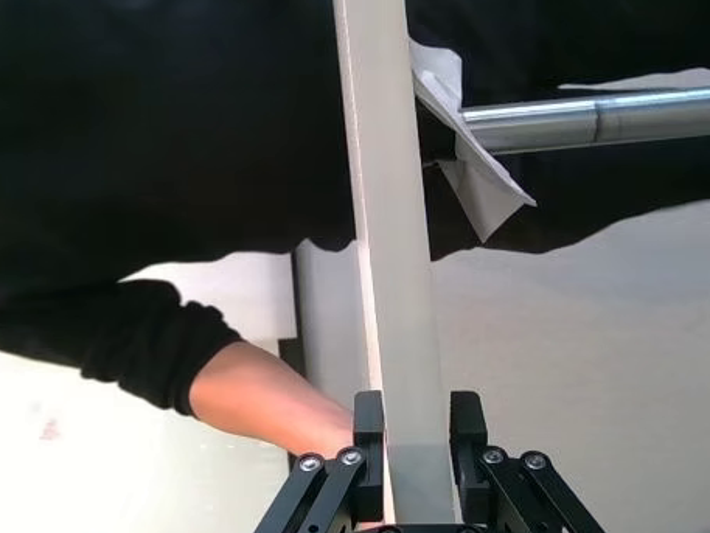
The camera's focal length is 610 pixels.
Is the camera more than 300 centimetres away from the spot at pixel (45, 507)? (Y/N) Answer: N
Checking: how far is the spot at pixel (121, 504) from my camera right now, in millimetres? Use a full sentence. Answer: From the viewpoint of this photo, the spot at pixel (121, 504) is 1361 millimetres away.
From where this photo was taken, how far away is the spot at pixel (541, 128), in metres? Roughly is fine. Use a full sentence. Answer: The spot at pixel (541, 128) sits 0.35 metres from the camera.
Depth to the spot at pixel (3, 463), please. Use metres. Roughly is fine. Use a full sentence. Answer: From the viewpoint of this photo, the spot at pixel (3, 463) is 1.34 metres away.
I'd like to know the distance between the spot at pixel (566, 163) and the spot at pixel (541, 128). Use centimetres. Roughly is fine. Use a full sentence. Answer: The distance separating the spot at pixel (566, 163) and the spot at pixel (541, 128) is roughly 37 centimetres.
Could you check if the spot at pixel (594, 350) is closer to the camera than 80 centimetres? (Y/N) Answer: N
